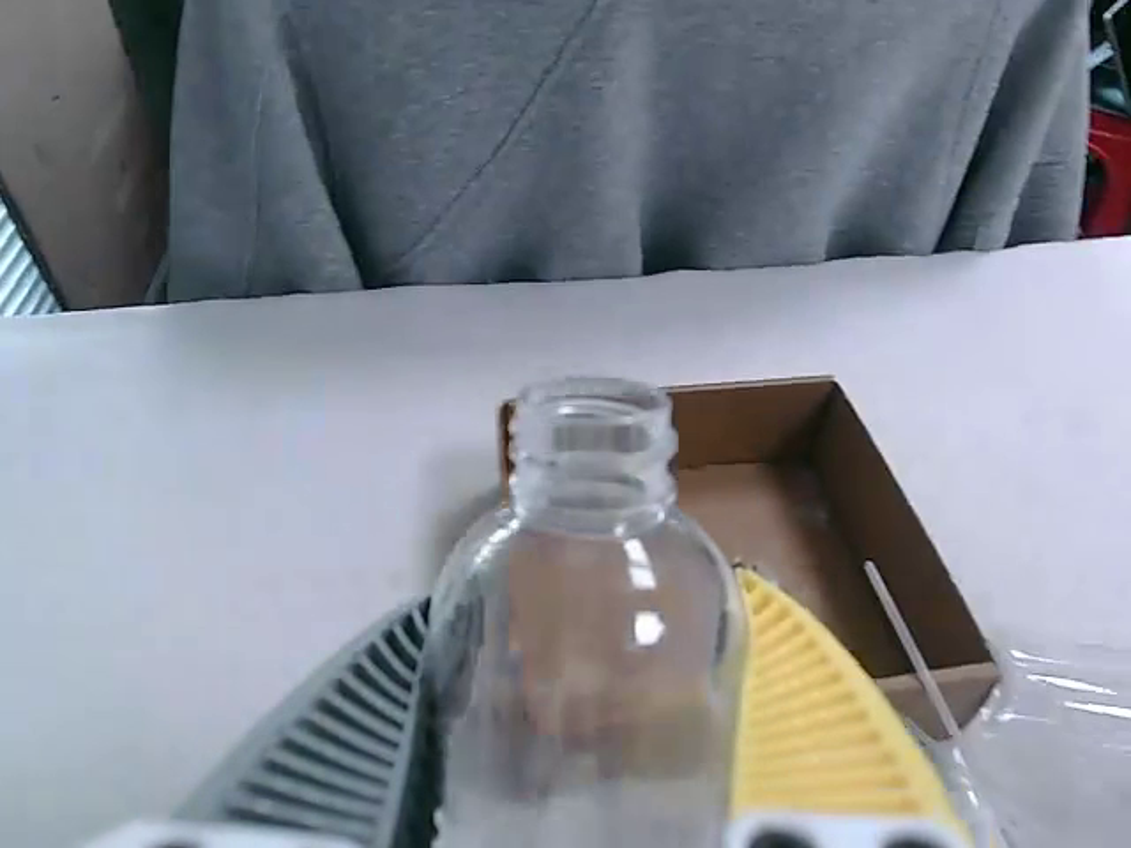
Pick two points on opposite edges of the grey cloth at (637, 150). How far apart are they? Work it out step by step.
Real span ≈ 54.4 cm
Edges: (174, 150), (1084, 150)
Apparent span = 1084 − 174 = 910 px
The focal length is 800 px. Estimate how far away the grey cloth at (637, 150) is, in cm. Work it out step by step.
Depth = focal length × real span / apparent span = 800 × 54.4 / 910 = 47.8 cm
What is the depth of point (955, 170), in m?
0.49
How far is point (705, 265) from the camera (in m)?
0.51
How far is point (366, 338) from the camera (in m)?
0.46
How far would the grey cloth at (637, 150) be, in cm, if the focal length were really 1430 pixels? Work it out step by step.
Depth = focal length × real span / apparent span = 1430 × 54.4 / 910 = 85.5 cm
